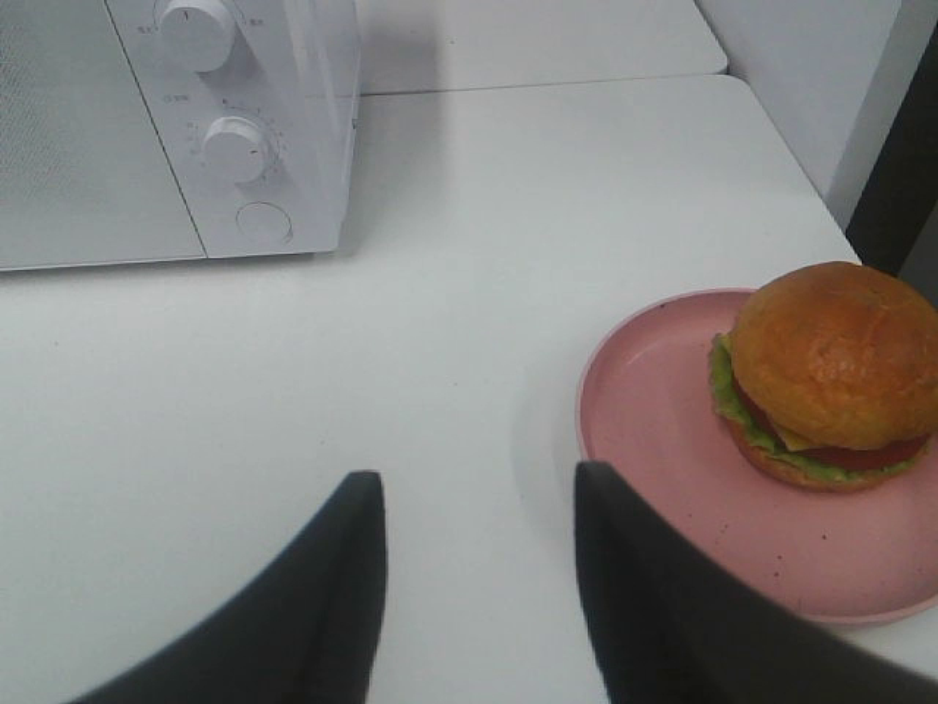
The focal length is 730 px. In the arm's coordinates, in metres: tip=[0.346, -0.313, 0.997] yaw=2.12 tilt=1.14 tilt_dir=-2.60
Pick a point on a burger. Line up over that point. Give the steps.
Burger: at (831, 374)
Spot straight below the gripper: below the image
Error right in the image ≈ 0.177 m
Error up in the image ≈ 0.160 m
Image right, in the arm's axes = (cos(yaw), sin(yaw)) = (cos(2.12), sin(2.12)) = (-0.522, 0.853)
Image up, in the arm's axes = (-sin(yaw), cos(yaw)) = (-0.853, -0.522)
Move = error right × image right + error up × image up = 0.177 × (-0.522, 0.853) + 0.160 × (-0.853, -0.522) = (-0.229, 0.067) m
Target = tip + move = (0.346, -0.313) + (-0.229, 0.067) = (0.117, -0.246) m
Length of the move = √((-0.229)² + 0.067²) = 0.239 m
Lined up before moving (within 0.02 m)? 0.239 ≥ 0.02, so no
